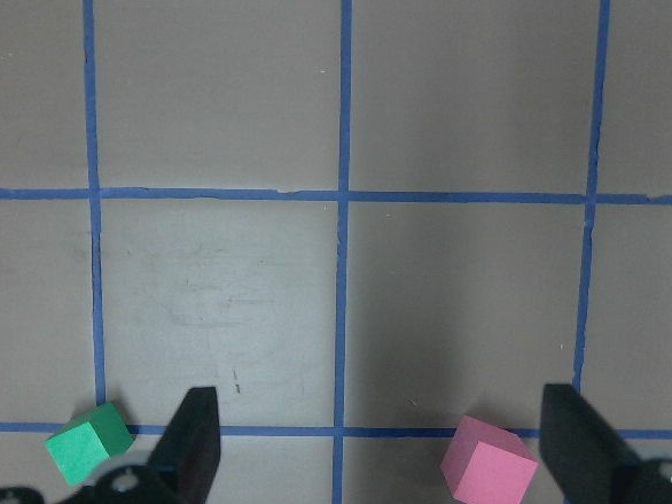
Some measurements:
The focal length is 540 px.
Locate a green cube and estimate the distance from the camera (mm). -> (88, 443), 484 mm
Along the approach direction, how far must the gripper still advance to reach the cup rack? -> Not in view
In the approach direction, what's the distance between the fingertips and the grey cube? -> Not in view
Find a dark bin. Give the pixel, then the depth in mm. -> Not in this picture
